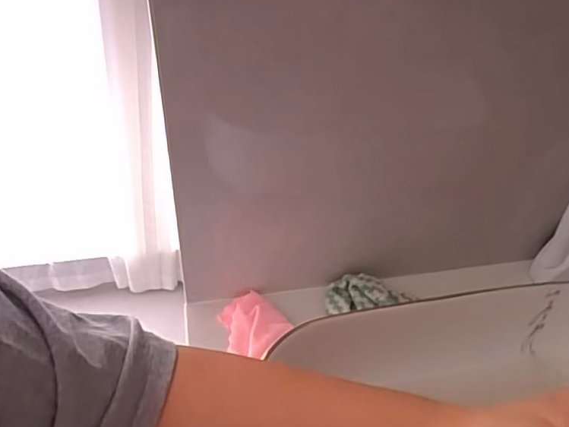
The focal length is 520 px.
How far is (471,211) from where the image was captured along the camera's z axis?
1.877 ft

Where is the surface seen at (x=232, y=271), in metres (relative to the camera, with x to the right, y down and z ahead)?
(-0.059, 0.066, 0.612)

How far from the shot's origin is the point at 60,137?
1.499m

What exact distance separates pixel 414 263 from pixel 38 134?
124.7 cm

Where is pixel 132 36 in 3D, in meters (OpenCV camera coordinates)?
(-0.360, -0.426, 1.246)

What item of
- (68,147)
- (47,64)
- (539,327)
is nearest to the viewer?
(539,327)

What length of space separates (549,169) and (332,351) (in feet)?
1.004

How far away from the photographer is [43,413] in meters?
0.282

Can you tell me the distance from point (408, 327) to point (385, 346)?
0.026 meters

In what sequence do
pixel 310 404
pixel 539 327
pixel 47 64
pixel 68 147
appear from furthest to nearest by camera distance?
1. pixel 68 147
2. pixel 47 64
3. pixel 539 327
4. pixel 310 404

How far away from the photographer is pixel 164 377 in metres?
0.333

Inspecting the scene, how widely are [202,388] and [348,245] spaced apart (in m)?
0.309

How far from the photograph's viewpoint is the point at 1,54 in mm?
1340

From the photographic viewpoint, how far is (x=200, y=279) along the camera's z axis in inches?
24.16

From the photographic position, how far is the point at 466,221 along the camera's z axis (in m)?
0.580

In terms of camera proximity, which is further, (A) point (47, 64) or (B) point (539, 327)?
(A) point (47, 64)

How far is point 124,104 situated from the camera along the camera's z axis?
1403 millimetres

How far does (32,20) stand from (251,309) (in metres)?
1.080

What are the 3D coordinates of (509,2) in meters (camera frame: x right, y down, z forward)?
(0.181, -0.170, 0.402)

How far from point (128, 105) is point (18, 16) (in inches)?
12.70

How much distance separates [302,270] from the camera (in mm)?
612

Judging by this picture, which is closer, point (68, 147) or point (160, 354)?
point (160, 354)
